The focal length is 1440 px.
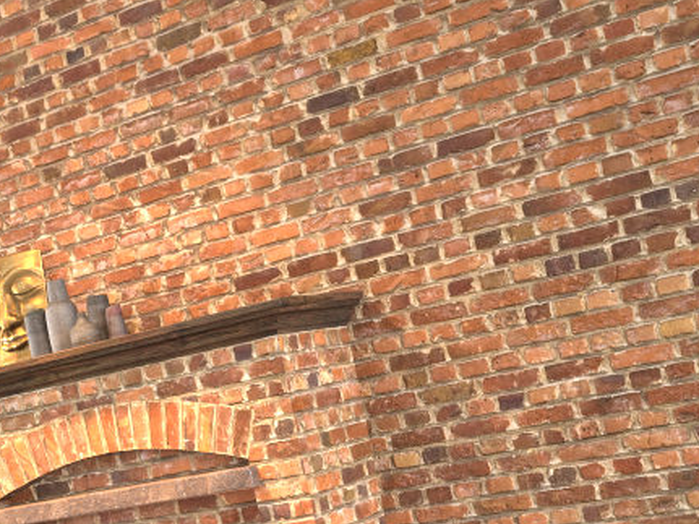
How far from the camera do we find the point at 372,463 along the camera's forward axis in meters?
5.74

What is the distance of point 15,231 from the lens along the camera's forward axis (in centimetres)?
660

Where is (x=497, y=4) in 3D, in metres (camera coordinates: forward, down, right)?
(5.48, -0.94, 0.54)

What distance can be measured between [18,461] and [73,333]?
587 millimetres

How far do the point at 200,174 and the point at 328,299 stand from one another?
0.96 m

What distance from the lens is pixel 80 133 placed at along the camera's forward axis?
6408mm

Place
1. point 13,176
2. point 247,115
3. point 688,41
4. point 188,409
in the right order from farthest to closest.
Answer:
point 13,176
point 247,115
point 188,409
point 688,41

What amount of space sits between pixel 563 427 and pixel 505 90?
1270 millimetres

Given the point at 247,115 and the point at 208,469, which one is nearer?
the point at 208,469

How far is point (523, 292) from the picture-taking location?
215 inches

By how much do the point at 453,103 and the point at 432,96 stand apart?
0.30ft

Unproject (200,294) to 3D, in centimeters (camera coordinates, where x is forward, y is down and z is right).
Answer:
(613, 14, -64)

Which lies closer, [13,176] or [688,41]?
[688,41]

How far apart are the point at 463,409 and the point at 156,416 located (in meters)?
1.20

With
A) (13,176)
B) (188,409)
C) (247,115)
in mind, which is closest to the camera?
(188,409)

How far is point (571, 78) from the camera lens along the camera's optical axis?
5351mm

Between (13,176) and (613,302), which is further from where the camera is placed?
(13,176)

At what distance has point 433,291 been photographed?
5.62 metres

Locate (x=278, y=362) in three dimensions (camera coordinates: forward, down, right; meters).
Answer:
(5.32, 0.37, -0.27)

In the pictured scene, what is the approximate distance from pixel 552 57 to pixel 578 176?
0.44m

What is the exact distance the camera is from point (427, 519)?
5646 millimetres

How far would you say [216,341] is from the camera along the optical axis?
5.41 metres

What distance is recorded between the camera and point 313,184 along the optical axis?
5861 mm
